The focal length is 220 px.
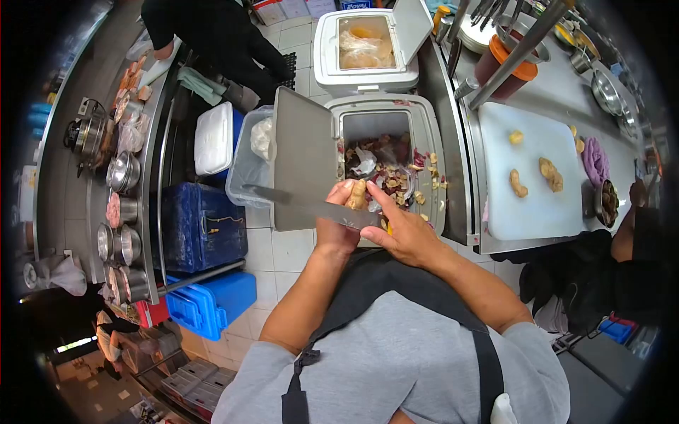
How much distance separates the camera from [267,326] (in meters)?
0.341

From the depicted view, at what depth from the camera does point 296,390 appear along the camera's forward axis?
0.164 m

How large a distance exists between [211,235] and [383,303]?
3.647ft

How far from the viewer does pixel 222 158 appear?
1.094m

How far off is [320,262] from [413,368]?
0.223 m

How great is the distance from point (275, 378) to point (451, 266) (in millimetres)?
297

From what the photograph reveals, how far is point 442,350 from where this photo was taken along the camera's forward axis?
0.180m

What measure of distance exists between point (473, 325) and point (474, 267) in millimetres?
117

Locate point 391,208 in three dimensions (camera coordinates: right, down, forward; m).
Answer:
(0.069, -0.012, 0.319)

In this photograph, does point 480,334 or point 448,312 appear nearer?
point 480,334

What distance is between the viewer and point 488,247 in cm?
44.5

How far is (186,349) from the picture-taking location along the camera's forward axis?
1551 millimetres

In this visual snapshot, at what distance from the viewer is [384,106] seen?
0.636 meters

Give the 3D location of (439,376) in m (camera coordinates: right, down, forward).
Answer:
(0.090, 0.153, 0.152)

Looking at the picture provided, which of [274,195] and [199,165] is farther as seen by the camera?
[199,165]

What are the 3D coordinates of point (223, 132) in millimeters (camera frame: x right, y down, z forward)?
(-729, -506, 1088)

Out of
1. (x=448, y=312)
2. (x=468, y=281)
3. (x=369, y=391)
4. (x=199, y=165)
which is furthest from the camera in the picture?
(x=199, y=165)

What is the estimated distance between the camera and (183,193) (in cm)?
91.3

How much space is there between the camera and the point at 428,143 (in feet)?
2.012

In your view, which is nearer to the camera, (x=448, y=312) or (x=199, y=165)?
(x=448, y=312)

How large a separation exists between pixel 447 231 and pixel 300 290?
1.528 ft

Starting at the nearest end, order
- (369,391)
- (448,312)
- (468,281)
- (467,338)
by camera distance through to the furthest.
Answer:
(369,391) < (467,338) < (448,312) < (468,281)

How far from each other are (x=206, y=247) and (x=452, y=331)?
1185mm
